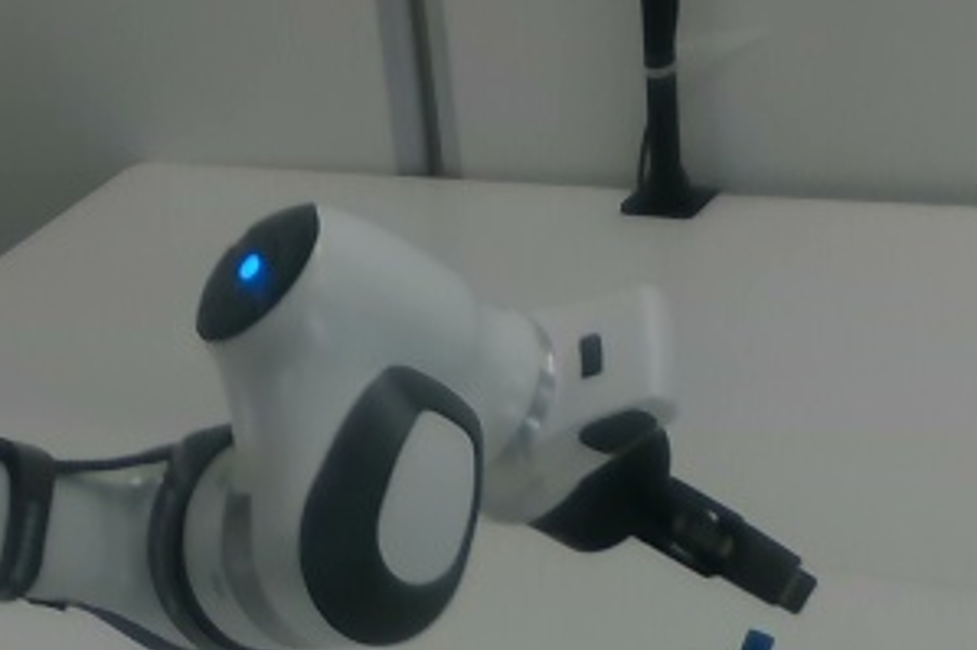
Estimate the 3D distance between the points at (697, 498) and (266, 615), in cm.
25.1
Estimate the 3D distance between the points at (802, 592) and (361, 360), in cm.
30.5
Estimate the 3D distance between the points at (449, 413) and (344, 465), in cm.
5.4
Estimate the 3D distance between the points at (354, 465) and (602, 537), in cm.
18.3
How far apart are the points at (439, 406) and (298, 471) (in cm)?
6.6
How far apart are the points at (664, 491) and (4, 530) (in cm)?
30.7
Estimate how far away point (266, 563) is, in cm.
78.7
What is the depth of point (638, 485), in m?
0.906
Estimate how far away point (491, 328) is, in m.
0.843
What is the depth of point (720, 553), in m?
0.911
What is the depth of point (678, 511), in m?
0.924
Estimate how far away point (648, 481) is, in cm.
90.9
